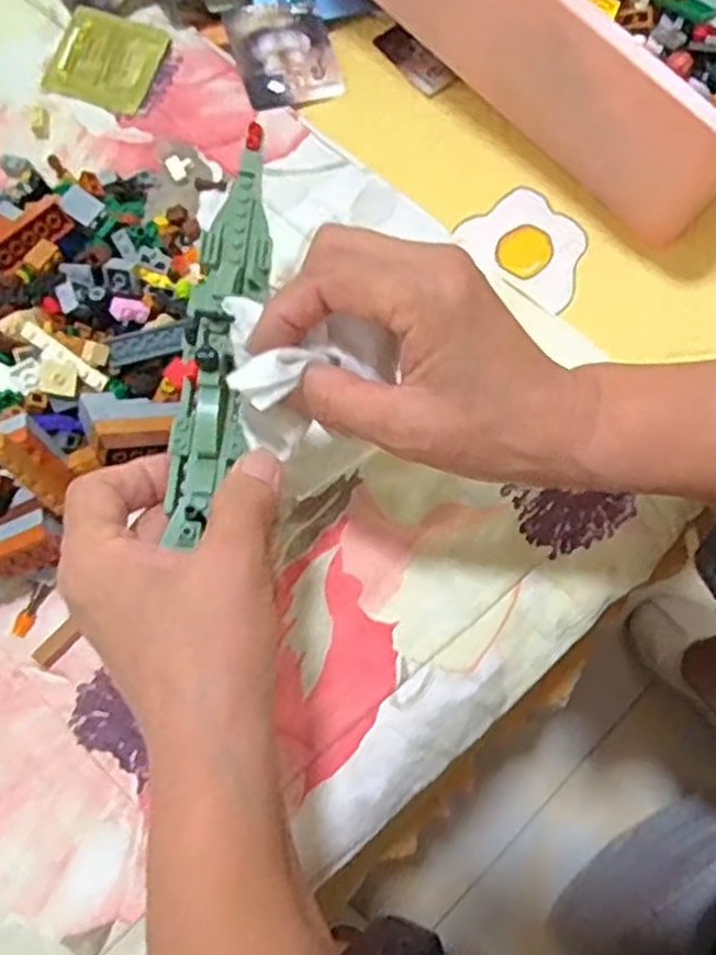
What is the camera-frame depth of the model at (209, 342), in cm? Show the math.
Opposite edges: (253, 122), (191, 547)
Physical size across the view ≈ 17.6 cm
Size in the image = √((253 - 191)² + (547 - 122)²) = 429 px
Focal length ≈ 760 px
Distance = focal length · physical size / size in the image = 760 · 17.6 / 429 = 31.2 cm
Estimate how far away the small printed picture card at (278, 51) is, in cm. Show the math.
Opposite edges: (264, 4), (297, 109)
Physical size across the view ≈ 6.8 cm
Size in the image = √((297 - 264)² + (109 - 4)²) = 110 px
Distance = focal length · physical size / size in the image = 760 · 6.8 / 110 = 47.0 cm
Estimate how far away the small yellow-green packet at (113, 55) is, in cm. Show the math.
Opposite edges: (57, 45), (156, 79)
Physical size across the view ≈ 6.5 cm
Size in the image = √((156 - 57)² + (79 - 45)²) = 105 px
Distance = focal length · physical size / size in the image = 760 · 6.5 / 105 = 47.0 cm
